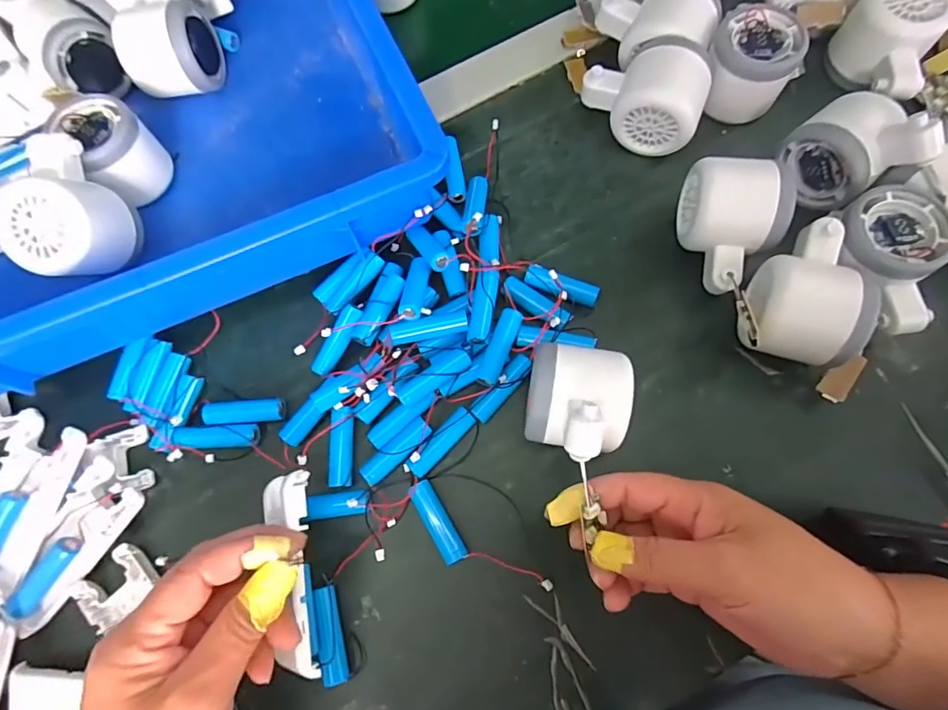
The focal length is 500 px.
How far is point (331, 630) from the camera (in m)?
0.28
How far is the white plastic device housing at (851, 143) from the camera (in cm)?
32.2
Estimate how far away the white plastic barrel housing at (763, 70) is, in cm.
35.6
